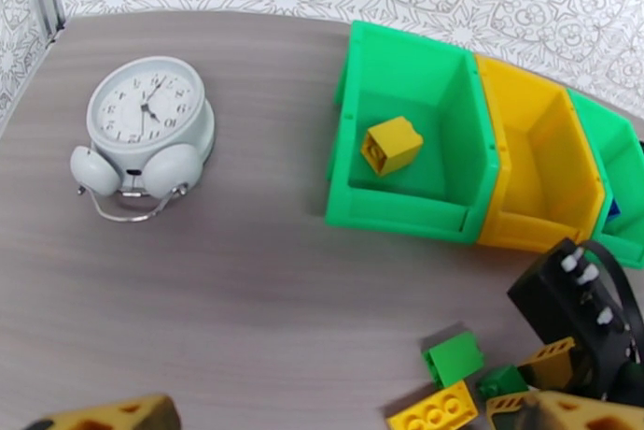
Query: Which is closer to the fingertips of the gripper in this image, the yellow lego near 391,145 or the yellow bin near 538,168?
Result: yellow lego
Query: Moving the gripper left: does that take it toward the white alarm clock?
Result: yes
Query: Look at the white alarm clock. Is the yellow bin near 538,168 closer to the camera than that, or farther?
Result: farther
